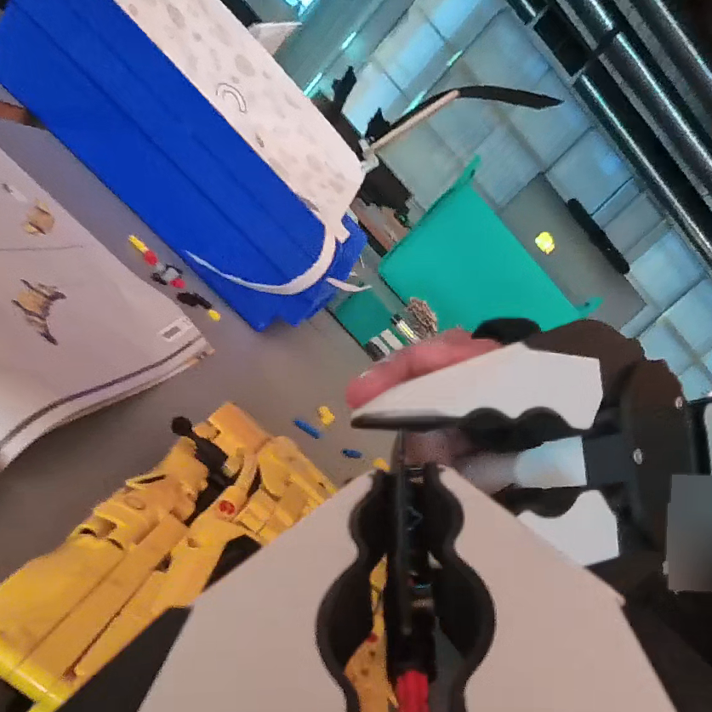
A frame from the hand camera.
Q: Which has the lower depth value, pixel (101, 412) or pixel (480, 454)?
A: Pixel (480, 454)
Q: Which has the lower depth value, pixel (352, 556) or pixel (9, 230)?
A: Pixel (352, 556)
Q: Which has the lower depth value, pixel (196, 635) or pixel (149, 253)?
A: Pixel (196, 635)
Q: If you stretched a string from pixel (352, 556) straight to pixel (50, 301), how long would it be?
A: 12.3 inches
Q: Estimate how far pixel (149, 253) lies from pixel (101, 412) in the physical scene.
A: 8.9 inches
Q: Calculate the distance from pixel (9, 230) to pixel (480, 454).
A: 11.4 inches
Q: What's the depth of pixel (50, 301) in this frame?
A: 14.7 inches
